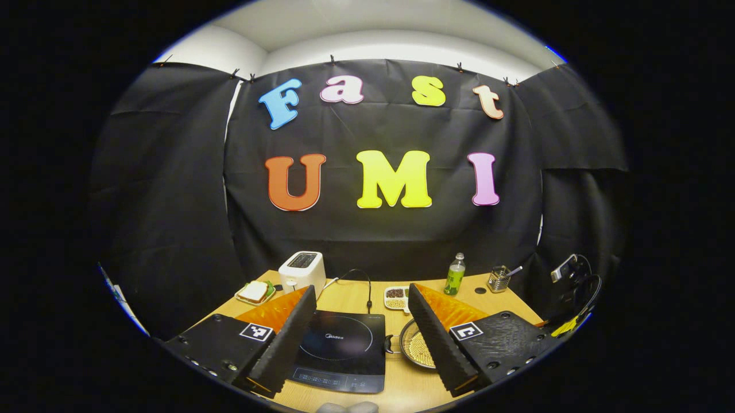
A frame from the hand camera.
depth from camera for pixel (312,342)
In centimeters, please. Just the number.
32.1
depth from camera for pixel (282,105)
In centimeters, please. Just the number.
76.7
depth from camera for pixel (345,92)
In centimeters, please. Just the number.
75.6
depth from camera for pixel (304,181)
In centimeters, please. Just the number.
79.8
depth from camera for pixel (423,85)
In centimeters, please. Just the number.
73.6
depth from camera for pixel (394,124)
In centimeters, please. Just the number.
76.8
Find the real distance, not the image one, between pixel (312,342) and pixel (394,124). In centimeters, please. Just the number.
97.3
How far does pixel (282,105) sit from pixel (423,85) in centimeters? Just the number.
76.7
